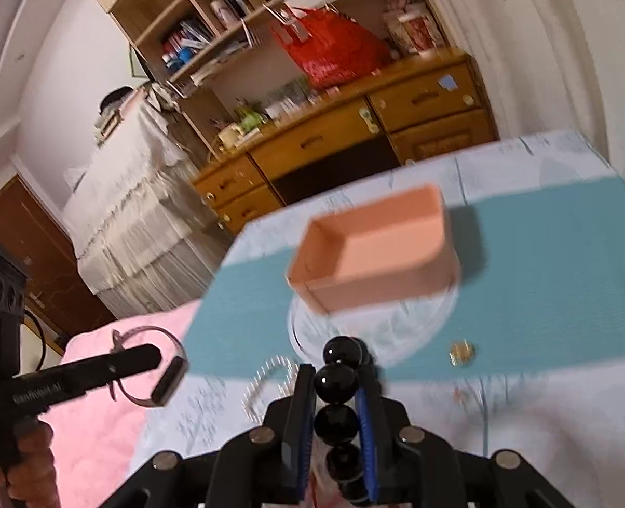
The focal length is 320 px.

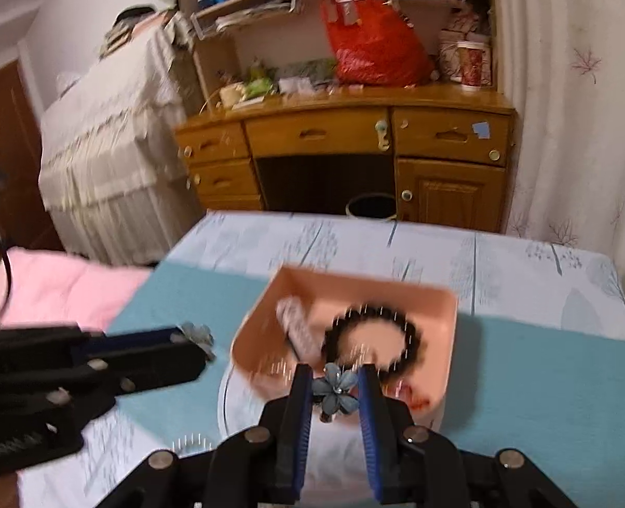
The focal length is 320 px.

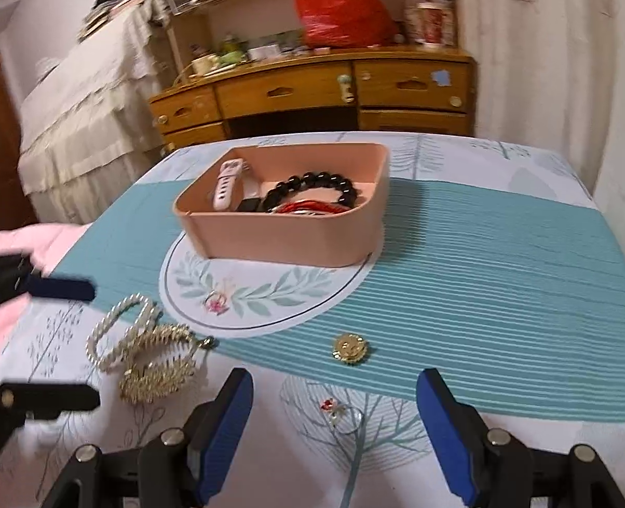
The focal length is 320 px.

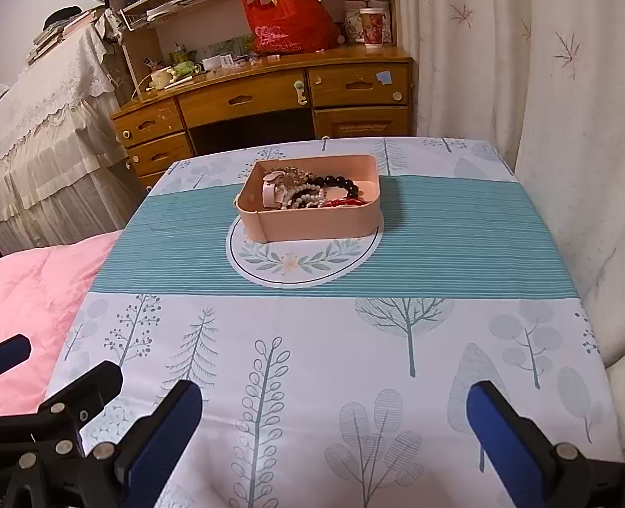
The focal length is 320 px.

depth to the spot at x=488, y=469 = 17.7 cm
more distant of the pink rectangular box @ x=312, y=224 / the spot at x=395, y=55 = the spot at x=395, y=55
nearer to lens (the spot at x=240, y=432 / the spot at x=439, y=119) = the spot at x=240, y=432
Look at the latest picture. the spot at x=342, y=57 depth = 91.9 cm
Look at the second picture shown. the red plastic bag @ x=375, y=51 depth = 82.5 cm
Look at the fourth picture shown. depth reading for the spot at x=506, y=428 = 7.0 cm
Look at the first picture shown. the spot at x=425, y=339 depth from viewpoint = 25.4 cm
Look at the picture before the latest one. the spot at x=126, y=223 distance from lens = 37.6 cm
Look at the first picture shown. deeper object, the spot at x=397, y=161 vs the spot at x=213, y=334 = the spot at x=397, y=161
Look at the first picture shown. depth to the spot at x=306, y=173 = 128.2 cm
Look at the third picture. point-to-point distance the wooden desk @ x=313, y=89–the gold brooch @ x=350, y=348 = 93.6 cm
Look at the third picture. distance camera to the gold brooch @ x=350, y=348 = 17.5 cm
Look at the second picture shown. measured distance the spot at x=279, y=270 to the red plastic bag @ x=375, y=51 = 84.9 cm
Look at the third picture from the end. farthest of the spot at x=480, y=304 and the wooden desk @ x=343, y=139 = the wooden desk @ x=343, y=139
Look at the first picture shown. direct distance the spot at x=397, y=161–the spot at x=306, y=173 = 37.9 cm
